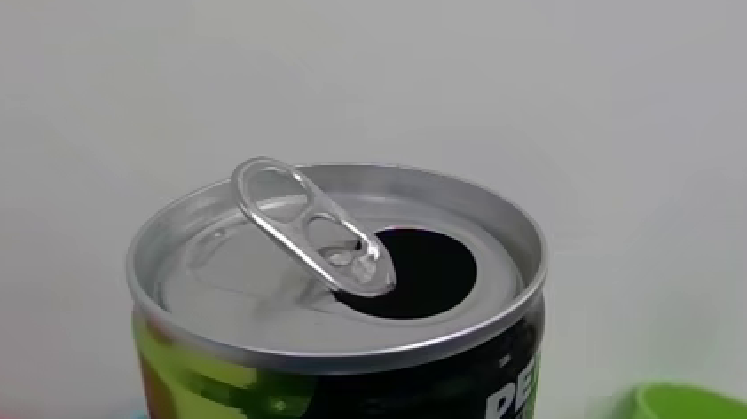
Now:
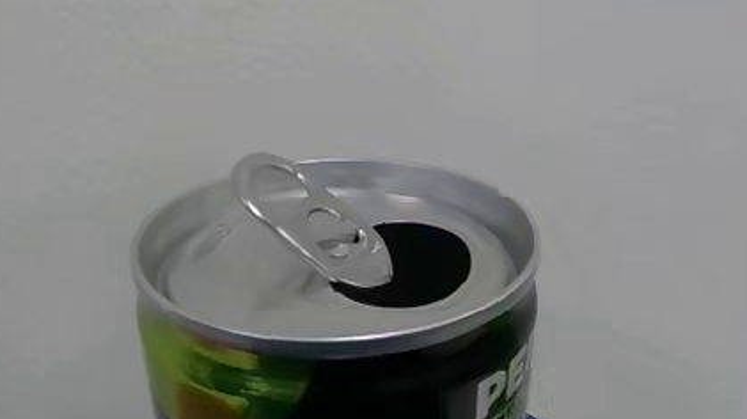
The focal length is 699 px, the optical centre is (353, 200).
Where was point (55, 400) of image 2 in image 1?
[149, 207]
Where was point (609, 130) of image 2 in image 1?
[444, 110]
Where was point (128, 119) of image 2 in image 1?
[222, 59]
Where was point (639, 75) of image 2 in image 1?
[460, 86]
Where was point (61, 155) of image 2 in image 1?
[185, 70]
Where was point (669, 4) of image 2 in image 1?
[476, 54]
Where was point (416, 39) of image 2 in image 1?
[364, 47]
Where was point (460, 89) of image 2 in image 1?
[380, 76]
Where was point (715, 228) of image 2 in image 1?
[487, 172]
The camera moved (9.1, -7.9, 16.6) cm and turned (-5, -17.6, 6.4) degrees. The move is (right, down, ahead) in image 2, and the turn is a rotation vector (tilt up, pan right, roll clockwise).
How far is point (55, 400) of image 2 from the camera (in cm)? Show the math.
In image 1: (149, 207)
Lens distortion: small
Without the rotation = (149, 207) rotated by (5, 17.6, -6.4) degrees = (367, 157)
Disparity in x = 367 - 55 = 312 px
Pixels from centre = 367 - 353 = 14 px
Depth = (focal length * move right - pixels from centre * move ahead) / disparity = (699 * 9.1 - 14 * 16.6) / 312 = (6360.9 - 232.4) / 312 = 6128.5 / 312 = 19.6 cm
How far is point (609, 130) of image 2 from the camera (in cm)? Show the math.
In image 1: (444, 110)
Lens distortion: small
Without the rotation = (444, 110) rotated by (5, 17.6, -6.4) degrees = (666, 12)
Disparity in y = 12 - 130 = -118 px
Pixels from centre = 12 - 200 = -188 px
Depth = (focal length * move down - pixels from centre * move ahead) / disparity = (699 * (-7.9) - (-188) * 16.6) / (-118) = (-5522.1 - (-3120.8)) / (-118) = -2401.3 / (-118) = 20.4 cm
